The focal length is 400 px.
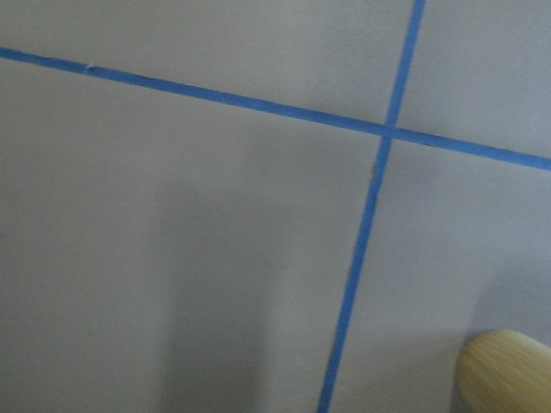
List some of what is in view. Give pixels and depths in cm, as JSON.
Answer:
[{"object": "wooden cup", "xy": [508, 371], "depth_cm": 28.2}]

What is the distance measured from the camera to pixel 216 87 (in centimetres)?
36.7

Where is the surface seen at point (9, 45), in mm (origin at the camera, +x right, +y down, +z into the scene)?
(-259, -155, 383)

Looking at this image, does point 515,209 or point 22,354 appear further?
point 22,354

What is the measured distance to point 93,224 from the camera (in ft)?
1.22

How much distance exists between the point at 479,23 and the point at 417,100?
0.287 ft

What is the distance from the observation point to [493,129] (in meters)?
0.35

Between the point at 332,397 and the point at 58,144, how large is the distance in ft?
1.13

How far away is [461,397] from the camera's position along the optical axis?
0.34m

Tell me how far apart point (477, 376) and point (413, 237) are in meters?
0.12

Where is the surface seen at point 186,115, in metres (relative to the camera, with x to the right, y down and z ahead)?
(-0.083, -0.083, 0.368)

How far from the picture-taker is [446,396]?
1.133 ft

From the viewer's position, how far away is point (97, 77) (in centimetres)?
37.6

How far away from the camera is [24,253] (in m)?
0.37

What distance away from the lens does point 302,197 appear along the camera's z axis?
35.9 centimetres

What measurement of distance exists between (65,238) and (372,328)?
29.3 centimetres
